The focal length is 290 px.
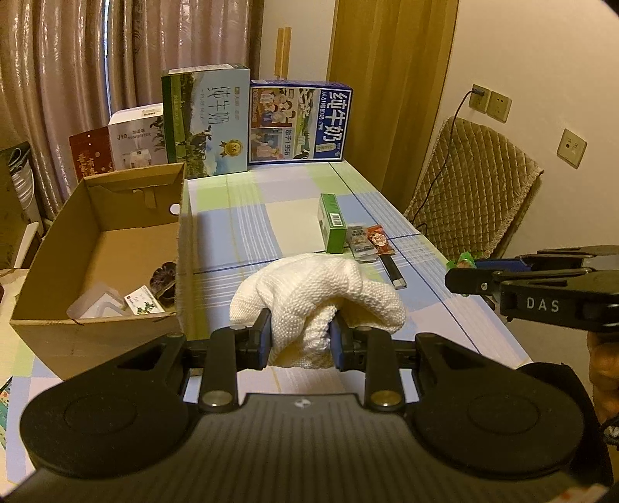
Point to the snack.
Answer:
(462, 261)

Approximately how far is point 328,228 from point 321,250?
0.049 meters

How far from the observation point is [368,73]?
780 millimetres

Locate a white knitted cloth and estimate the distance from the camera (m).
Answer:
(317,298), 0.134 m

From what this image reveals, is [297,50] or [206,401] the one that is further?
[297,50]

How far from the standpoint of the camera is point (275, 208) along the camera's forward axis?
2.015 feet

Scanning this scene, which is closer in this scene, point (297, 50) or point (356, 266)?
point (356, 266)

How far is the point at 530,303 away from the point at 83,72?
174.0 centimetres

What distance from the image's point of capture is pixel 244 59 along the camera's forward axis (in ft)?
4.201

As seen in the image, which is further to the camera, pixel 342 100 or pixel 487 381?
pixel 342 100

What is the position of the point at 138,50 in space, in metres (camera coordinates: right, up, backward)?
(-0.827, 0.983, -1.031)

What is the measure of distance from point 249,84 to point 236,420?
675 millimetres

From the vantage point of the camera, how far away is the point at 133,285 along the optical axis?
1.341ft

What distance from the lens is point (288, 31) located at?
903 millimetres

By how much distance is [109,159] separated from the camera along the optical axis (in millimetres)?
562

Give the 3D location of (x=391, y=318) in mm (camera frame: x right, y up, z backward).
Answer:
(48, -39, -146)

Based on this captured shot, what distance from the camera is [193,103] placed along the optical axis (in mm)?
558

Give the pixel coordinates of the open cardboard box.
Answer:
(116, 217)

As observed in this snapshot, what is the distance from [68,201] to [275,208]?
417 mm

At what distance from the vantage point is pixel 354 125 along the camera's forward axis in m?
0.885
